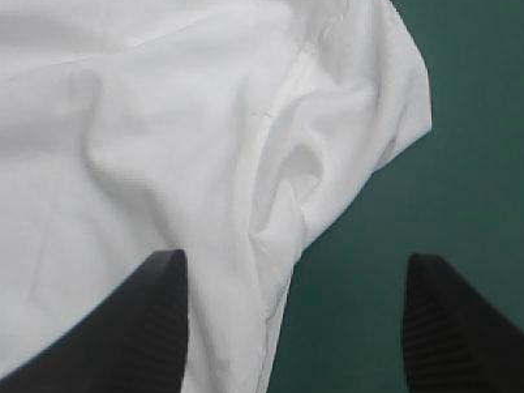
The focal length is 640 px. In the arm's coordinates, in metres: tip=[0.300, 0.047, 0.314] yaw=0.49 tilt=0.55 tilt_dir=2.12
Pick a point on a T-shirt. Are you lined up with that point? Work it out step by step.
T-shirt: at (71, 81)
Spot straight below the gripper: (303, 269)
Offset right in the picture: about -0.132 m
Offset up in the picture: about 0.100 m
Picture right, in the arm's axes = (cos(yaw), sin(yaw)) = (cos(0.49), sin(0.49)) = (0.882, 0.471)
Picture up, in the arm's axes = (-sin(yaw), cos(yaw)) = (-0.471, 0.882)
Move = offset right * picture right + offset up * picture up = -0.132 * (0.882, 0.471) + 0.100 * (-0.471, 0.882) = (-0.164, 0.026) m
New position = tip + move = (0.300, 0.047) + (-0.164, 0.026) = (0.136, 0.073) m
Distance to move = sqrt((-0.164)^2 + 0.026^2) = 0.166 m
Lined up (within 0.02 m)? 0.166 >= 0.02, so no
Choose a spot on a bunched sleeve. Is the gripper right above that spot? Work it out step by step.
Bunched sleeve: at (376, 95)
Spot straight below the gripper: (303, 269)
Offset right in the picture: about 0.039 m
Offset up in the picture: about 0.095 m
Picture right, in the arm's axes = (cos(yaw), sin(yaw)) = (cos(0.49), sin(0.49)) = (0.882, 0.471)
Picture up, in the arm's axes = (-sin(yaw), cos(yaw)) = (-0.471, 0.882)
Move = offset right * picture right + offset up * picture up = 0.039 * (0.882, 0.471) + 0.095 * (-0.471, 0.882) = (-0.010, 0.102) m
New position = tip + move = (0.300, 0.047) + (-0.010, 0.102) = (0.290, 0.149) m
Distance to move = sqrt((-0.010)^2 + 0.102^2) = 0.102 m
Lined up (within 0.02 m)? 0.102 >= 0.02, so no
